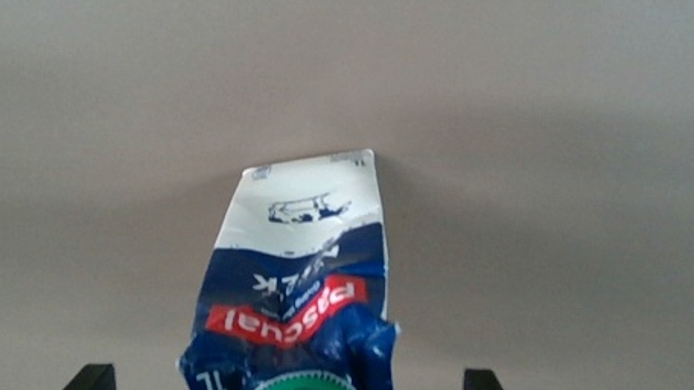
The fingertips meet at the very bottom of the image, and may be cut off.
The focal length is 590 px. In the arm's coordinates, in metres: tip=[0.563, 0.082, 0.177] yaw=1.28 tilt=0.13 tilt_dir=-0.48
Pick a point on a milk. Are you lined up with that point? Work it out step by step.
Milk: pixel (302, 274)
Going straight down, the gripper lands at: (295, 383)
Offset right in the image ≈ -0.001 m
Offset up in the image ≈ 0.010 m
Image right, in the arm's axes = (cos(yaw), sin(yaw)) = (cos(1.28), sin(1.28)) = (0.287, 0.958)
Image up, in the arm's axes = (-sin(yaw), cos(yaw)) = (-0.958, 0.287)
Move = offset right × image right + offset up × image up = -0.001 × (0.287, 0.958) + 0.010 × (-0.958, 0.287) = (-0.010, 0.002) m
Target = tip + move = (0.563, 0.082) + (-0.010, 0.002) = (0.553, 0.084) m
Distance to move = √((-0.010)² + 0.002²) = 0.010 m
Lined up (within 0.02 m)? 0.010 < 0.02, so yes
